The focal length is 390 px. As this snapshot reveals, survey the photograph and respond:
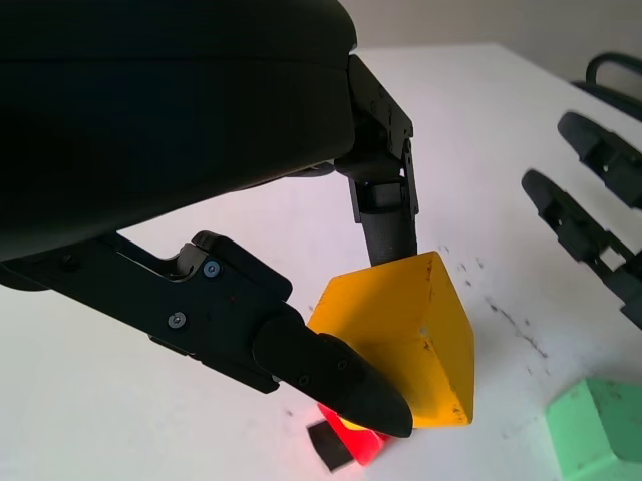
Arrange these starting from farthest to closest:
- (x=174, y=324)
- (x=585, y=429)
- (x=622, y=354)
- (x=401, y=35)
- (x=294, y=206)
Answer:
(x=401, y=35)
(x=294, y=206)
(x=622, y=354)
(x=585, y=429)
(x=174, y=324)

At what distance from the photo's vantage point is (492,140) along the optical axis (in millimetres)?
491

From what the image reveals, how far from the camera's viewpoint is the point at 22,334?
0.864ft

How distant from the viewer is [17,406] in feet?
0.756

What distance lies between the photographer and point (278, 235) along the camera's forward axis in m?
0.340

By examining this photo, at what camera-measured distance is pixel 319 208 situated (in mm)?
369

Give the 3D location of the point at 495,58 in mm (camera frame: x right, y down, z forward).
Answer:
(325, -332, 724)

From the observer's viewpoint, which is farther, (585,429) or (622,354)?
(622,354)

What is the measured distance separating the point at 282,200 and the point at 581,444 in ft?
0.923

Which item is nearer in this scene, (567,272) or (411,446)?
(411,446)

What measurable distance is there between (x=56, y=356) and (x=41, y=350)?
12mm

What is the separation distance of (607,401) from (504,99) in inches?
19.70

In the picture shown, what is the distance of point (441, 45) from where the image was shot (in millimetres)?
744

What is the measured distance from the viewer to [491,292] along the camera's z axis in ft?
1.024

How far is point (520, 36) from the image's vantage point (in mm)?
809

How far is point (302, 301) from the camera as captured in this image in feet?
0.960

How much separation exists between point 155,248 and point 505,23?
0.799 metres

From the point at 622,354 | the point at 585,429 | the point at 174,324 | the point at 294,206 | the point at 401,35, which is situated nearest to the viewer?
the point at 174,324

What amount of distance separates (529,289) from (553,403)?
105 mm

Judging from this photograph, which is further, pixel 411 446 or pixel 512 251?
pixel 512 251

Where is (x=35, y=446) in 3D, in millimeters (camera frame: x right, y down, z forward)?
(-157, 116, 216)

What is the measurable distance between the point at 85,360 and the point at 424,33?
28.78 inches

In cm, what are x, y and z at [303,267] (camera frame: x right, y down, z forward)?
(-1.3, 2.4, 31.7)
